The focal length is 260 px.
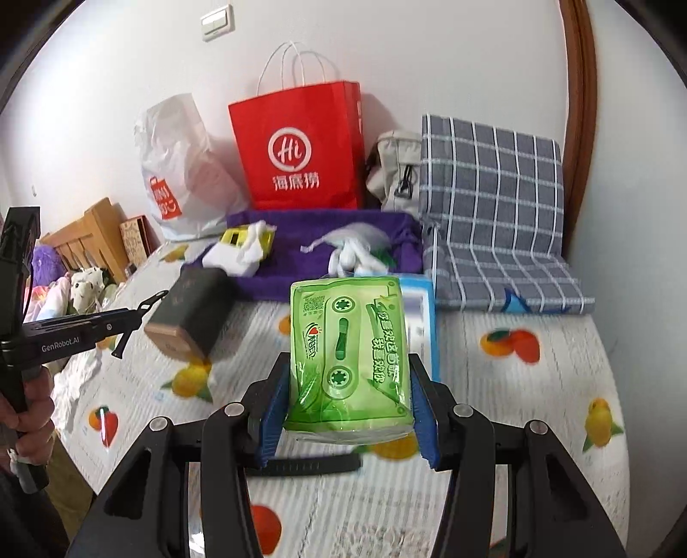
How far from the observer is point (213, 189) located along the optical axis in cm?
46.0

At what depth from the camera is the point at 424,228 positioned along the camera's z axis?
0.386 metres

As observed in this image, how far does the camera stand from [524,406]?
0.212 meters

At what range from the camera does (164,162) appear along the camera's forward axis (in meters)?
0.374

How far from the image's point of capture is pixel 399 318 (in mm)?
112

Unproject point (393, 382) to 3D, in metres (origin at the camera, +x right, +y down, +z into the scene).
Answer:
(0.017, 0.035, 0.098)

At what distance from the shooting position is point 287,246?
45.5 centimetres

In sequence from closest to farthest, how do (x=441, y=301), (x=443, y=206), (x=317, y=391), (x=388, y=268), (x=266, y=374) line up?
(x=317, y=391) → (x=266, y=374) → (x=441, y=301) → (x=388, y=268) → (x=443, y=206)

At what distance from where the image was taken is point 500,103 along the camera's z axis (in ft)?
1.244

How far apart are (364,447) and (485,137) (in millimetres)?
460

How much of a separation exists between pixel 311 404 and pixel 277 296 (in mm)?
266

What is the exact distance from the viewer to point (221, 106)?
1.527 ft

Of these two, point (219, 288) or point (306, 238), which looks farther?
point (306, 238)

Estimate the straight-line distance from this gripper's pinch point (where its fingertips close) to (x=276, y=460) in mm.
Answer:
154

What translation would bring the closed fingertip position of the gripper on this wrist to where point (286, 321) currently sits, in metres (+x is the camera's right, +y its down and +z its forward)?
(-0.082, 0.001, 0.202)

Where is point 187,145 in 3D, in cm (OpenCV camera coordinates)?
(-30.3, -27.5, 37.1)

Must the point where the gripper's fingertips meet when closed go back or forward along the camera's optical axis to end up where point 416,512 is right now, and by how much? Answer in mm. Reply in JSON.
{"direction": "forward", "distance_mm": 28}

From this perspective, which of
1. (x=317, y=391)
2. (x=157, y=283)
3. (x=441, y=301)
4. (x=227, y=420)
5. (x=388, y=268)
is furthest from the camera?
(x=157, y=283)

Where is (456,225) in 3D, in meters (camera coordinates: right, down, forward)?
(0.167, -0.104, 0.379)

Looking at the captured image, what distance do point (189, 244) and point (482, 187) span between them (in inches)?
23.34

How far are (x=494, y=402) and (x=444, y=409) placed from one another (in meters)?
0.202

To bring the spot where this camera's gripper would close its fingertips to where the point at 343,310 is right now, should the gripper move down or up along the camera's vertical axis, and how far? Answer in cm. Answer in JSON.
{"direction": "up", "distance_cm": 2.8}

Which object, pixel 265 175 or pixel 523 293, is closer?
pixel 523 293

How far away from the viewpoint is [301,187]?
473 mm

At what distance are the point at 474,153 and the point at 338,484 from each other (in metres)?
0.461

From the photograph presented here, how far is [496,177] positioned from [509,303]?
206 mm
